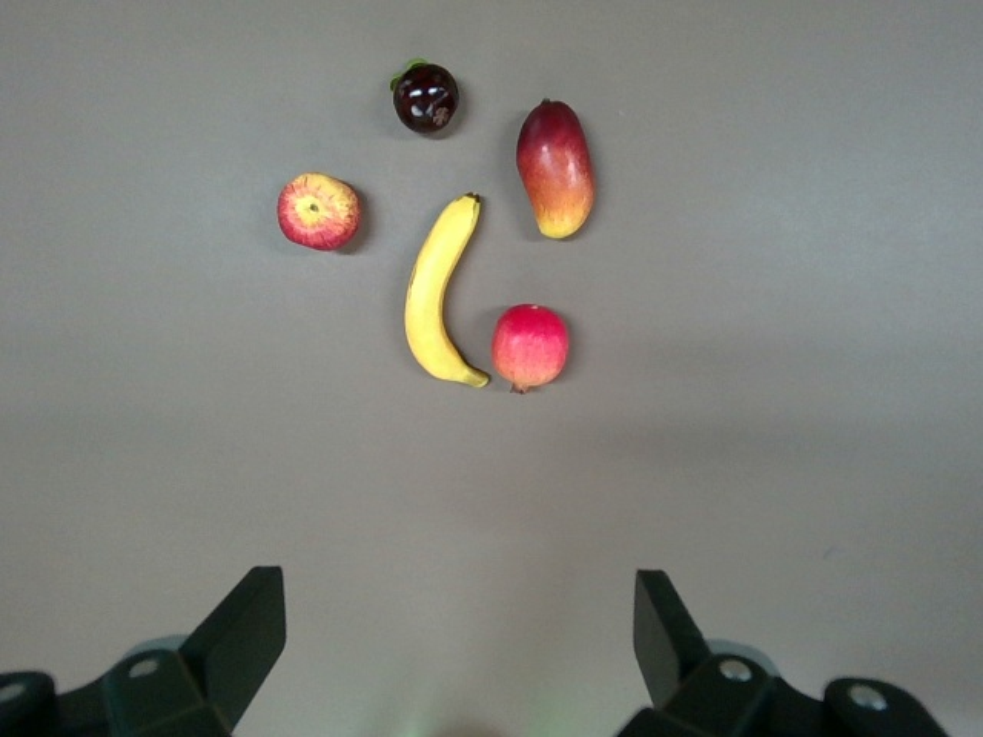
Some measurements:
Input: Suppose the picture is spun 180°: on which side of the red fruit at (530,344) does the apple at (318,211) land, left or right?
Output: right
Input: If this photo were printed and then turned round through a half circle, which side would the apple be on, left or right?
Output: right
